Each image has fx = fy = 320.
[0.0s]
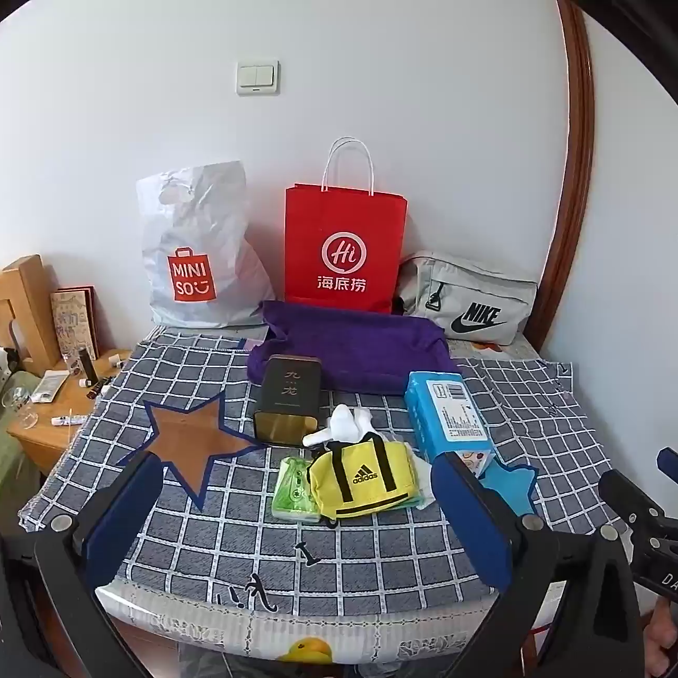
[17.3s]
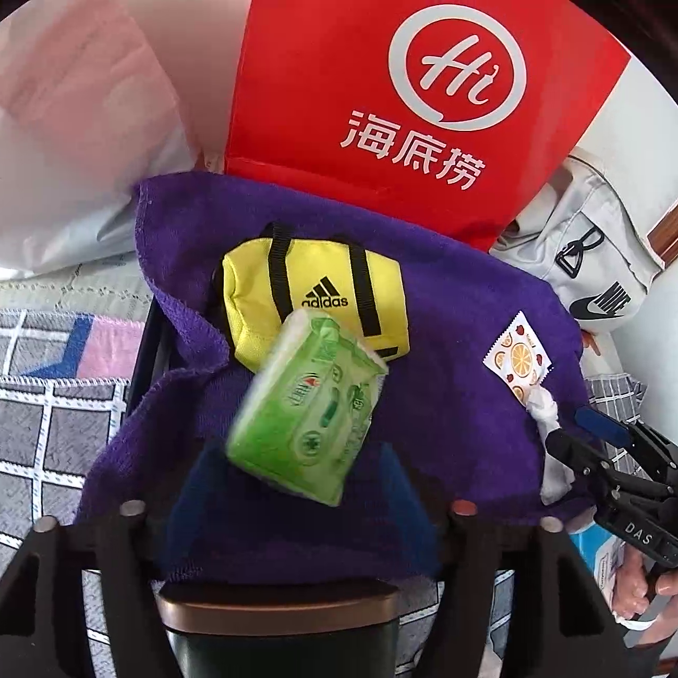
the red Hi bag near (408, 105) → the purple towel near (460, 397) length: 182 millimeters
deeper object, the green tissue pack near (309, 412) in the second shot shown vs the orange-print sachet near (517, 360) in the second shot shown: The orange-print sachet
